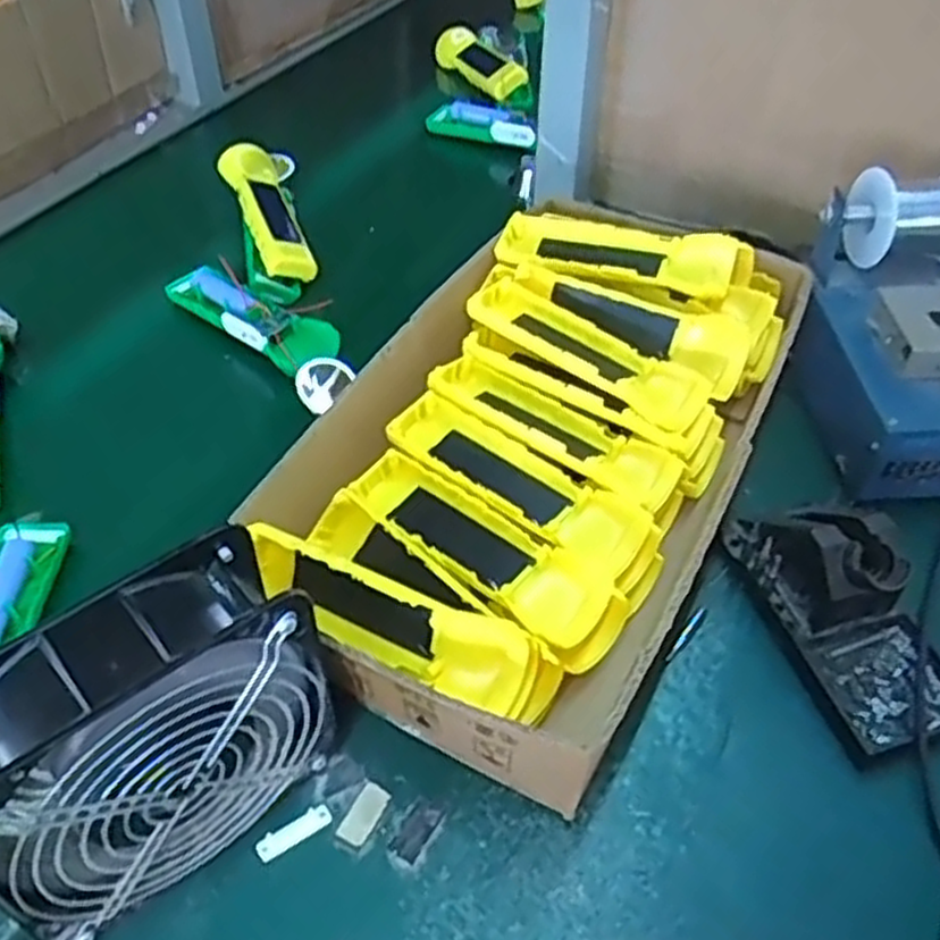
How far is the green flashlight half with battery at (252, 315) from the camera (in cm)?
70.0
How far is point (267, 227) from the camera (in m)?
0.755
